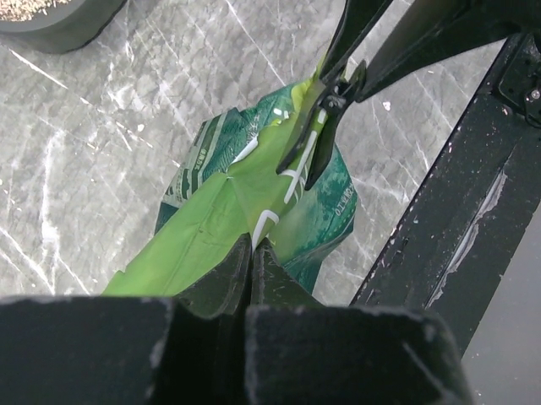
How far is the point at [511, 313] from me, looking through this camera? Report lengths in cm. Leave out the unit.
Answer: 32.5
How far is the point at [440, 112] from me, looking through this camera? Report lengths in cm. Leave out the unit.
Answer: 34.5
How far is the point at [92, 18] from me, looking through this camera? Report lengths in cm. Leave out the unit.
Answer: 28.0
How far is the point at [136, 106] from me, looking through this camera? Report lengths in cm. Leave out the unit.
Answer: 30.8
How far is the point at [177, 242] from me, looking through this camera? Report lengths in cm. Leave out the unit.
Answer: 16.0
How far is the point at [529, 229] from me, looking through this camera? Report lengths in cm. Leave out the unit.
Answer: 33.8
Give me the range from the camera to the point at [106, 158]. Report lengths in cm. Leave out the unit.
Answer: 29.9
